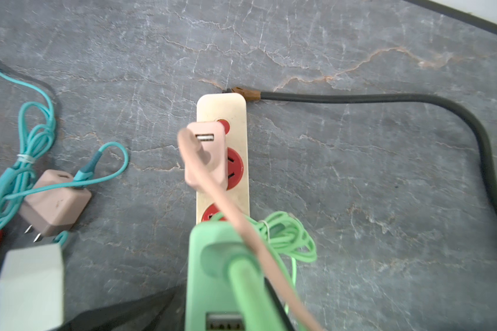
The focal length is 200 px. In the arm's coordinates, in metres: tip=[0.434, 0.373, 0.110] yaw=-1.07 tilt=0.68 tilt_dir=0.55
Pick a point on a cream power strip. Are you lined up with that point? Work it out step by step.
Cream power strip: pixel (220, 107)
Where the gripper would land if lowered straight down: (225, 288)
Gap right in the picture ≈ -0.009 m
Gap up in the picture ≈ 0.126 m
Picture right, in the arm's axes = (cos(yaw), sin(yaw)) = (cos(-1.07), sin(-1.07)) = (0.480, -0.877)
Picture up, in the arm's axes = (-sin(yaw), cos(yaw)) = (0.877, 0.480)
Move = gap right × picture right + gap up × picture up = -0.009 × (0.480, -0.877) + 0.126 × (0.877, 0.480) = (0.106, 0.068) m
New position = tip + move = (0.434, 0.373) + (0.106, 0.068) = (0.540, 0.441) m
Length of the move = √(0.106² + 0.068²) = 0.126 m
Lined up (within 0.02 m)? 0.126 ≥ 0.02, so no
